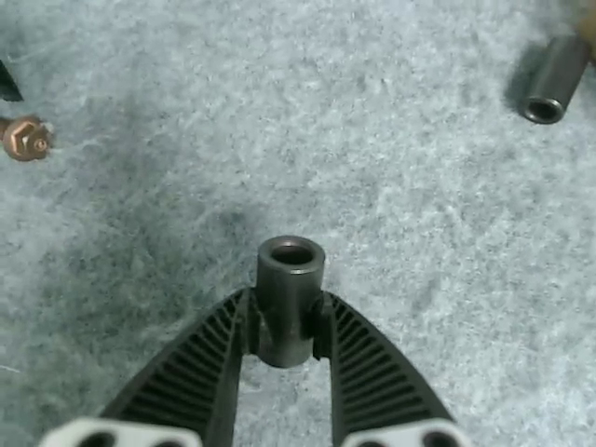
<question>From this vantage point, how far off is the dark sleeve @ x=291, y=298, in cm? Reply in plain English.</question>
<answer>The dark sleeve @ x=291, y=298 lies at roughly 12.0 centimeters from the camera.</answer>
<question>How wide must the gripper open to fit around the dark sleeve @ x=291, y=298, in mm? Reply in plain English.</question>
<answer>Measured across, the dark sleeve @ x=291, y=298 comes to 20 millimeters.</answer>
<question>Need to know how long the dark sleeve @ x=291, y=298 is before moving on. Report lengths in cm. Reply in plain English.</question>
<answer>The longest side of the dark sleeve @ x=291, y=298 is approximately 4.1 centimeters.</answer>
